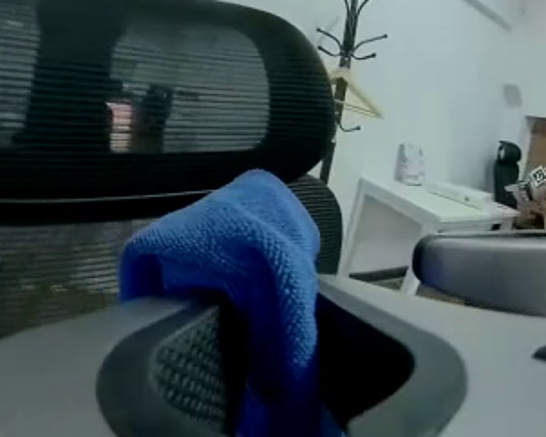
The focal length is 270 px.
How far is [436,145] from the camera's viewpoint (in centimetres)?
163.8

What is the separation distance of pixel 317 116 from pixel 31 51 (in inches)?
7.52

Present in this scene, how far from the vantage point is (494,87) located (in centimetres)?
161.8

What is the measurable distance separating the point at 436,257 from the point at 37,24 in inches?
9.61

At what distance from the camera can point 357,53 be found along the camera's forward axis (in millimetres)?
1236

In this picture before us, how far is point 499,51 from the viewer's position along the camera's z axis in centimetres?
150.3

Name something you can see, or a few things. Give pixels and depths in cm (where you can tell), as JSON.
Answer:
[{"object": "headrest", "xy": [42, 94], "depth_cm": 11.2}, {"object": "cloth", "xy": [239, 268]}]

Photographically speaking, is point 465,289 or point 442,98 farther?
point 442,98

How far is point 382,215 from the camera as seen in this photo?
1.694 m

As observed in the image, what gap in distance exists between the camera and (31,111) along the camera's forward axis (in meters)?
0.111

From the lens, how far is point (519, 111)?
70.84 inches

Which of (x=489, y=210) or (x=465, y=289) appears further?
(x=489, y=210)

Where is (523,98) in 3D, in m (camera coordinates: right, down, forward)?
(2.180, -0.893, 1.698)

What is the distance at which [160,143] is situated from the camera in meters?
0.162

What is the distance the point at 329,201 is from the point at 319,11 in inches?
50.80

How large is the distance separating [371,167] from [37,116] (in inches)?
63.94

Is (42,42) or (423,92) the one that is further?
(423,92)

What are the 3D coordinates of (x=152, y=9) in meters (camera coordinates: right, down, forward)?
(-0.086, -0.140, 0.143)
